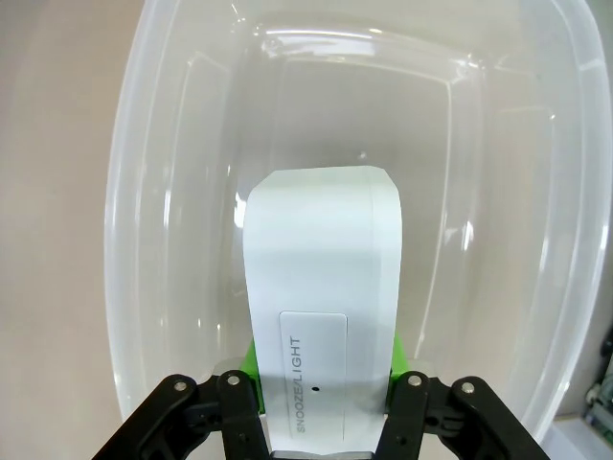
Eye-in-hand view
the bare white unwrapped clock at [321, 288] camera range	3.7 inches.
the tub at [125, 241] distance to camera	4.9 inches.
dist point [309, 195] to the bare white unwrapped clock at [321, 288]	1.0 inches.
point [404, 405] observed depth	3.5 inches.
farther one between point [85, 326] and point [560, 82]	Point [85, 326].
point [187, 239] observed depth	8.7 inches.
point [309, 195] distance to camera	3.6 inches.
